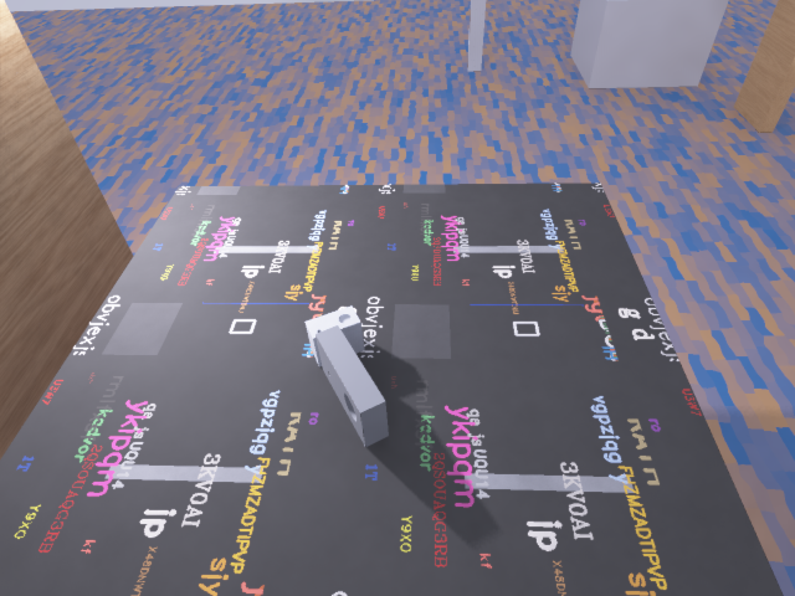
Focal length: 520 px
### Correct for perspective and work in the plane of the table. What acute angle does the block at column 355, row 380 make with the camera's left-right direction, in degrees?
62

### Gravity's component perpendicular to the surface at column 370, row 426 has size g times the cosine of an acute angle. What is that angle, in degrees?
90

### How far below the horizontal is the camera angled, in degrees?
44

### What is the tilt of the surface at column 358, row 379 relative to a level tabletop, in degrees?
0

